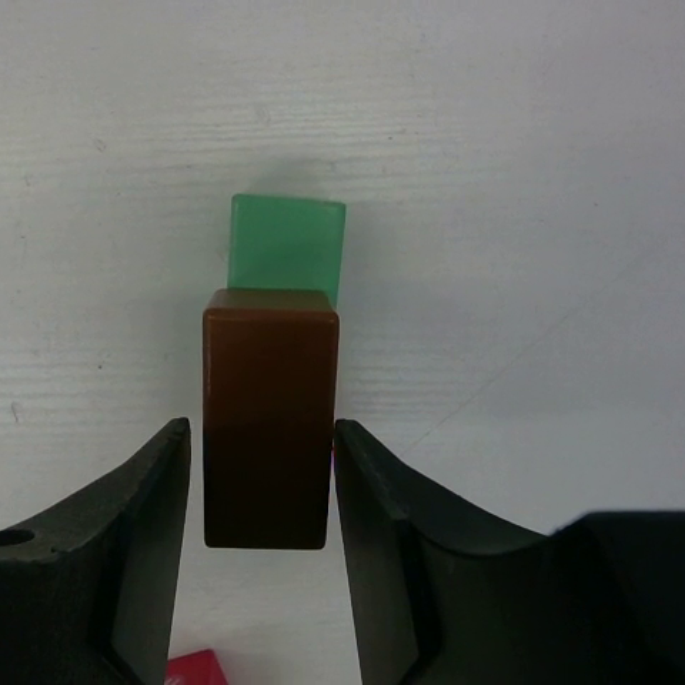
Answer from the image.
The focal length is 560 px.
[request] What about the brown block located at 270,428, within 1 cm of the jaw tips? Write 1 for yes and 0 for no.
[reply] 0
